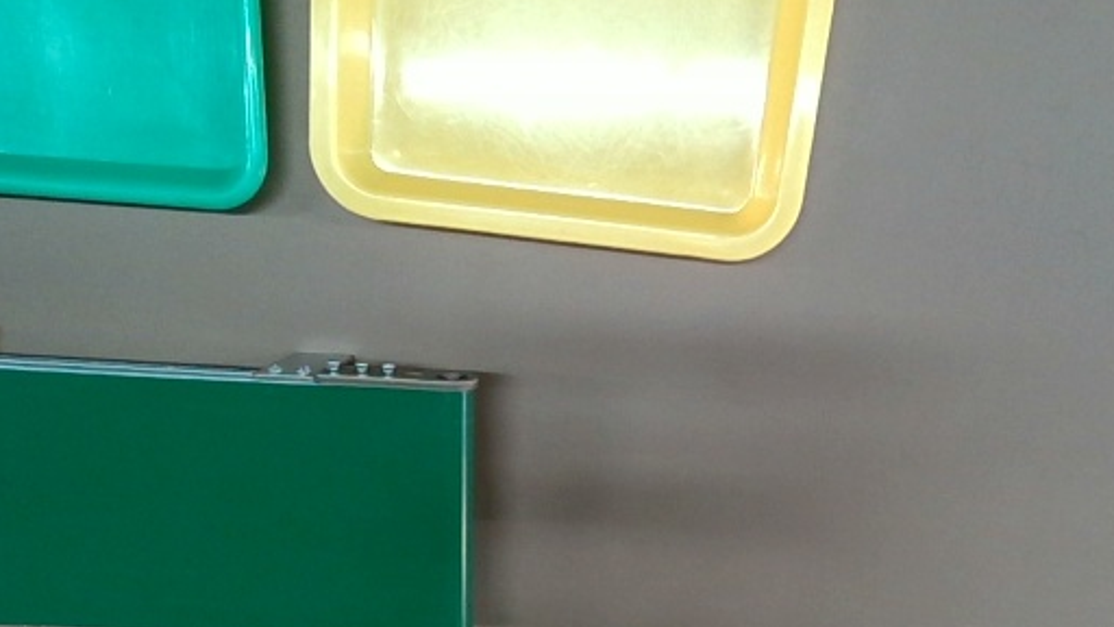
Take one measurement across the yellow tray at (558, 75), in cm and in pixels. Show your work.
Physical span ≈ 26.6 cm
Edges: (312, 85), (819, 85)
Span in the image = 819 − 312 = 507 px
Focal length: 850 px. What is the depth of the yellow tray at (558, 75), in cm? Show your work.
Depth = focal length × physical span / span in the image = 850 × 26.6 / 507 = 44.6 cm
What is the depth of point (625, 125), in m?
0.470
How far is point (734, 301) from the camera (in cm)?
49.9
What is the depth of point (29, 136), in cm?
46.5
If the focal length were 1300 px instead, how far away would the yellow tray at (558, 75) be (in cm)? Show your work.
Depth = focal length × physical span / span in the image = 1300 × 26.6 / 507 = 68.2 cm
